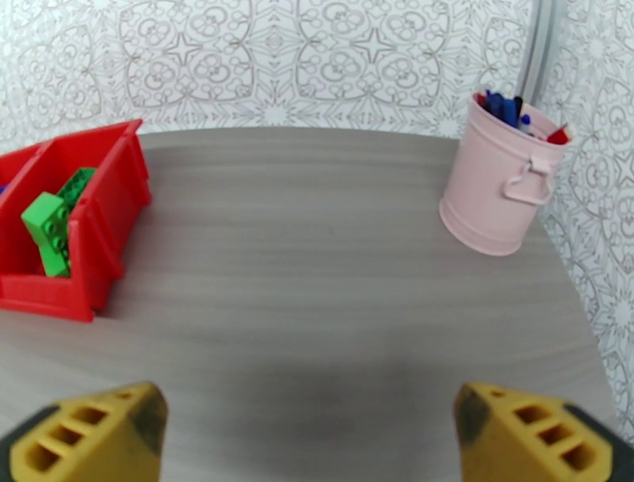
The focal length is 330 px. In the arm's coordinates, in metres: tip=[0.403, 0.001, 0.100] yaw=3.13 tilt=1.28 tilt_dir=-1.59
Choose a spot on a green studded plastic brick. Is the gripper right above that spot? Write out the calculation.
Green studded plastic brick: at (44, 218)
Where the gripper would land: (318, 453)
Gap right in the picture ≈ -0.201 m
Gap up in the picture ≈ 0.113 m
Picture right, in the arm's axes = (cos(yaw), sin(yaw)) = (cos(3.13), sin(3.13)) = (-1.000, 0.012)
Picture up, in the arm's axes = (-sin(yaw), cos(yaw)) = (-0.012, -1.000)
Move = gap right × picture right + gap up × picture up = -0.201 × (-1.000, 0.012) + 0.113 × (-0.012, -1.000) = (0.200, -0.115) m
Target = tip + move = (0.403, 0.001) + (0.200, -0.115) = (0.603, -0.114) m
Distance to move = √(0.200² + (-0.115)²) = 0.231 m
Lined up (within 0.02 m)? 0.231 ≥ 0.02, so no
